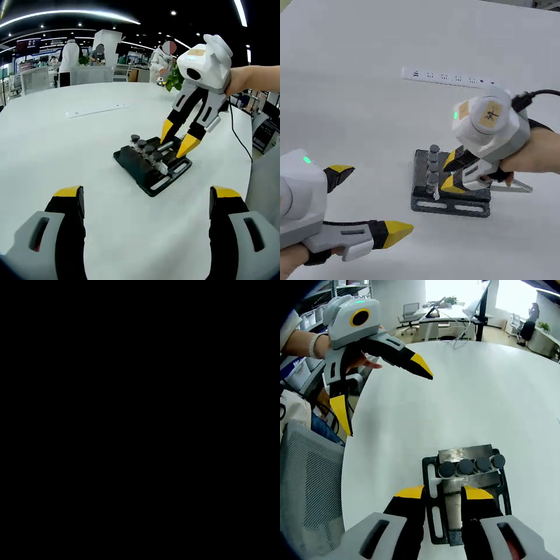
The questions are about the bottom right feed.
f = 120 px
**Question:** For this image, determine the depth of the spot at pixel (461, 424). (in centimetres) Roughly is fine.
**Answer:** 23 cm.

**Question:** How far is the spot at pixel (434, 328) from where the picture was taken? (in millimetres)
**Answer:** 2204 mm.

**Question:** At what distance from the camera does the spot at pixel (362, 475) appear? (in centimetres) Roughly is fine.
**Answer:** 20 cm.

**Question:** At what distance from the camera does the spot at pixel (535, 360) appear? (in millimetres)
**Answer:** 359 mm.

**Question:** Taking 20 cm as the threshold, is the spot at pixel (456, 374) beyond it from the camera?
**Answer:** Yes.

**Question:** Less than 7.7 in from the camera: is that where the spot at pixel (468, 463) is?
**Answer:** Yes.

